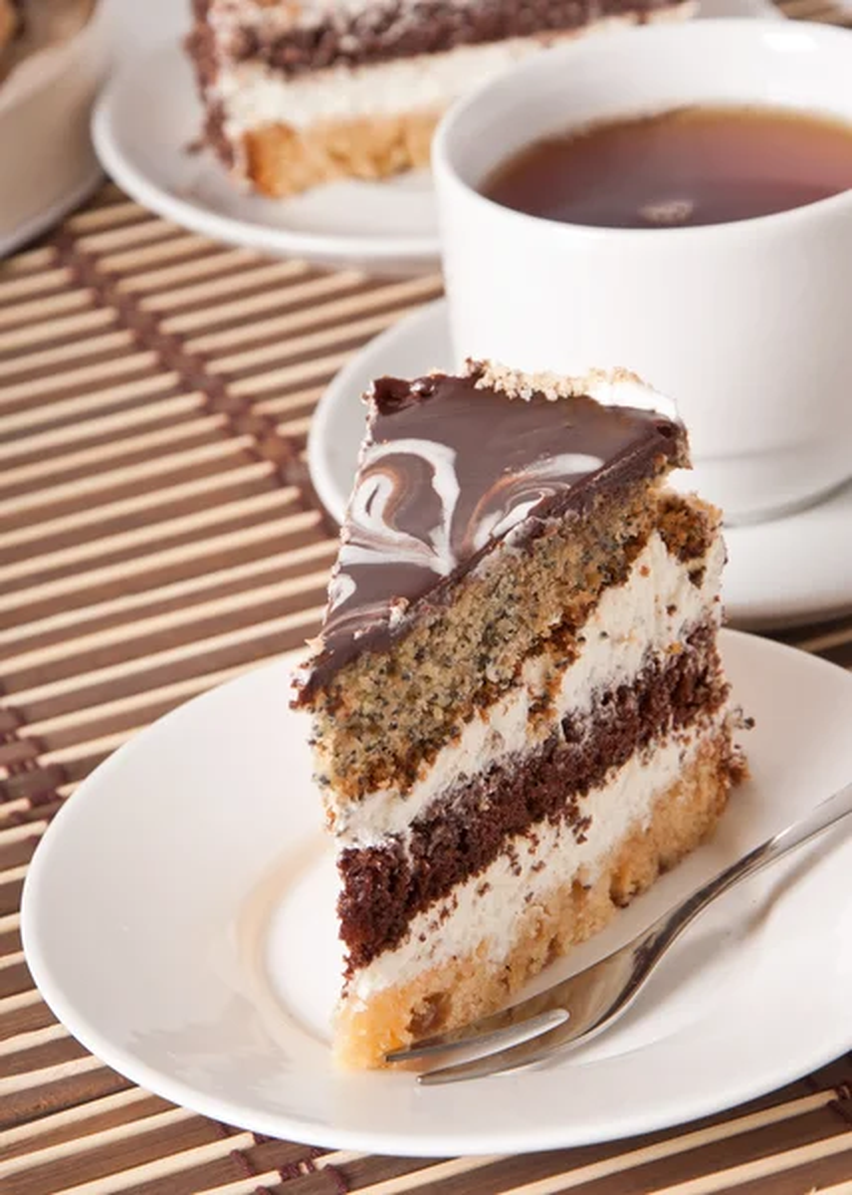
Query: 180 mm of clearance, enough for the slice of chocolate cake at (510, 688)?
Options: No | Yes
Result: Yes
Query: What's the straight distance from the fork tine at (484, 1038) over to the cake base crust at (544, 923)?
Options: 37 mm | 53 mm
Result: 37 mm
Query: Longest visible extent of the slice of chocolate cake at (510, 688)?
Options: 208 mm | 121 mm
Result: 121 mm
